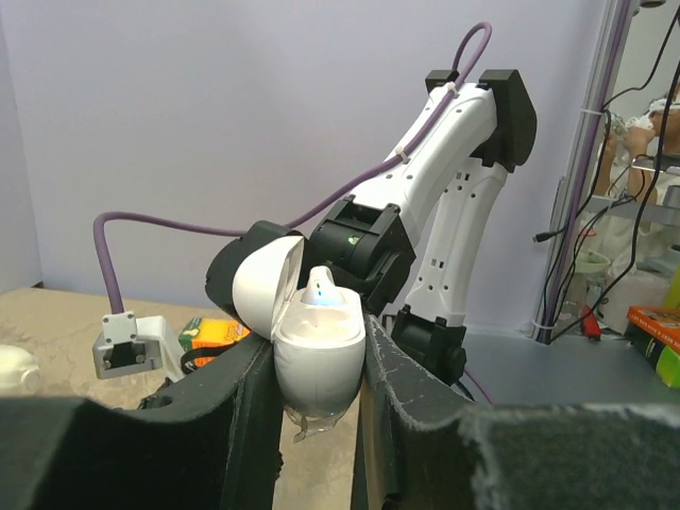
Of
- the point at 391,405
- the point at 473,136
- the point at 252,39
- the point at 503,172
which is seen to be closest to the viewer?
the point at 391,405

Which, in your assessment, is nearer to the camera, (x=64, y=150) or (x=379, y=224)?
(x=379, y=224)

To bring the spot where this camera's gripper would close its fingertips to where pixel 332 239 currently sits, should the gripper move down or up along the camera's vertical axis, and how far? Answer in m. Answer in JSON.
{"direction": "up", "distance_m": 0.039}

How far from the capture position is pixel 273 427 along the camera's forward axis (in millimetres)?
122

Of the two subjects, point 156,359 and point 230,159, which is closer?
point 156,359

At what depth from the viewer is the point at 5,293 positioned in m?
0.791

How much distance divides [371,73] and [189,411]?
0.724 meters

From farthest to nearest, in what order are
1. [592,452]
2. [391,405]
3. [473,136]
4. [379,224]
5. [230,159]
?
[230,159] > [473,136] > [379,224] > [391,405] > [592,452]

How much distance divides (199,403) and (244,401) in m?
0.013

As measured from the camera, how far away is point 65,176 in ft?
2.661

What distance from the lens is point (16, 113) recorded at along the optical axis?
77.5 cm

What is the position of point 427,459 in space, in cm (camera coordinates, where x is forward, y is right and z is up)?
(4.8, 0.9, -2.3)

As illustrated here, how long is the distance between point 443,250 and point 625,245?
0.530m

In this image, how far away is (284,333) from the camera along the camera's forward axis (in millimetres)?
106

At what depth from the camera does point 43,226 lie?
0.849 meters

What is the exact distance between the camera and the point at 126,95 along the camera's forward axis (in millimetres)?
752

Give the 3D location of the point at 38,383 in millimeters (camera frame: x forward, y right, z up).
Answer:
(511, -384, -156)

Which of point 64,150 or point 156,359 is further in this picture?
point 64,150

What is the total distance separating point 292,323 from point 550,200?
2.432 feet

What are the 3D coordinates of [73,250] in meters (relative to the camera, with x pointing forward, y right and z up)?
(0.857, -0.571, 0.017)

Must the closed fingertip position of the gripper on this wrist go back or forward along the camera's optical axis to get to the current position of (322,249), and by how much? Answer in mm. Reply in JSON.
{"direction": "forward", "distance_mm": 187}

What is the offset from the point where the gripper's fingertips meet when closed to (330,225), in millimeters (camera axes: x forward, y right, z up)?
(200, -5, 52)

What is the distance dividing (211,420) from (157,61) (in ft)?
2.708

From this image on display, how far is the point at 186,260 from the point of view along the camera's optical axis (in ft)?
2.740

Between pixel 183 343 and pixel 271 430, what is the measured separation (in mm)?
538

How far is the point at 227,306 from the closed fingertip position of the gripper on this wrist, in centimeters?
11.7

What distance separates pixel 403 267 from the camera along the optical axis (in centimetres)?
33.3
